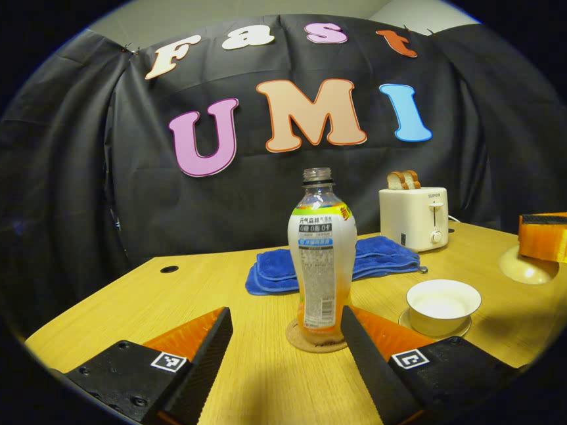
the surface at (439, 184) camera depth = 658 millimeters
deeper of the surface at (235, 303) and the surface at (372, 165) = The surface at (372, 165)
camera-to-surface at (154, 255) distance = 633 millimeters
